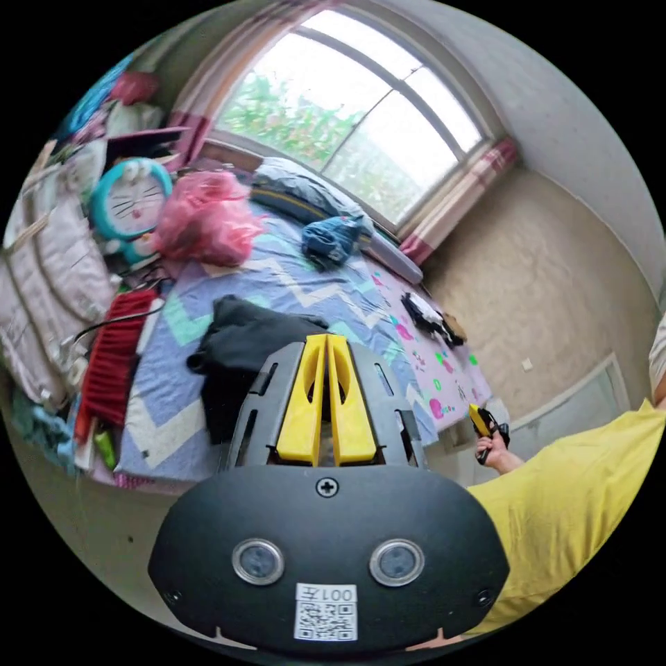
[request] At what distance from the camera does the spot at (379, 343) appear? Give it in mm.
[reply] 880
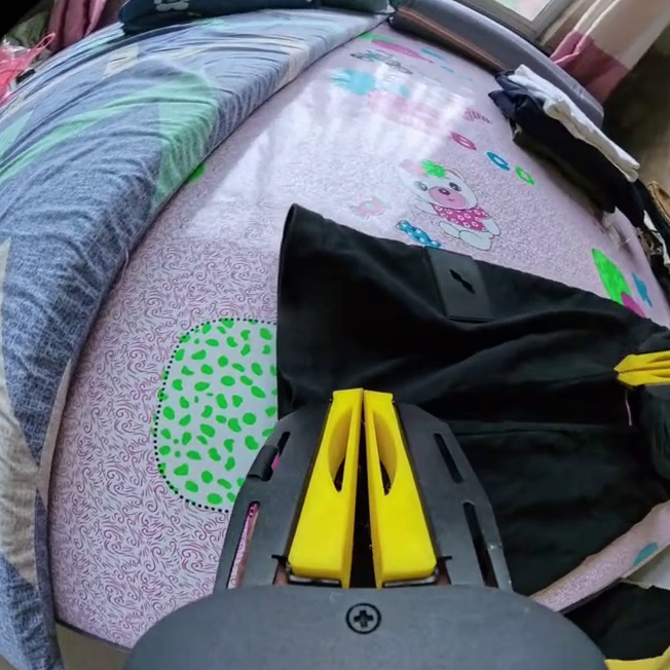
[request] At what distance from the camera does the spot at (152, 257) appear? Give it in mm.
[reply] 201
